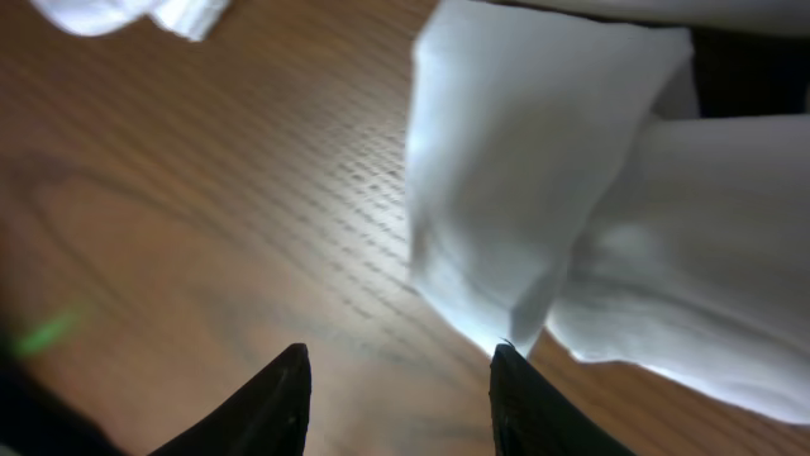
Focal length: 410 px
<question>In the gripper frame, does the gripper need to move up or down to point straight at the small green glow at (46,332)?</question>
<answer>down</answer>
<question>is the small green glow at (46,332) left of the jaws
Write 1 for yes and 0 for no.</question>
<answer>1</answer>
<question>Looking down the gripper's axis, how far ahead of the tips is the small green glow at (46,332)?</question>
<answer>0.112 m</answer>
